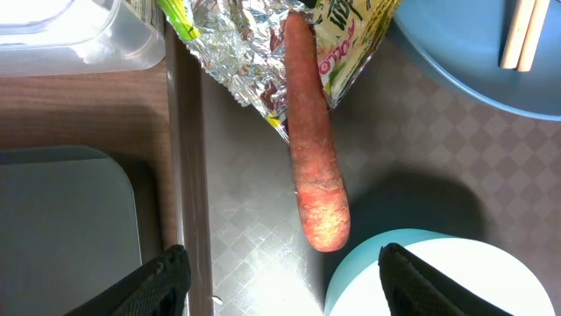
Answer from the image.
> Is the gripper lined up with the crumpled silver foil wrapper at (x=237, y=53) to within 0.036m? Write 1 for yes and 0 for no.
0
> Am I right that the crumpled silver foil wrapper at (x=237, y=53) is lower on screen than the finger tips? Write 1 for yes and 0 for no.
0
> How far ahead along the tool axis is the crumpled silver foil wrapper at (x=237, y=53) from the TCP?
0.095m
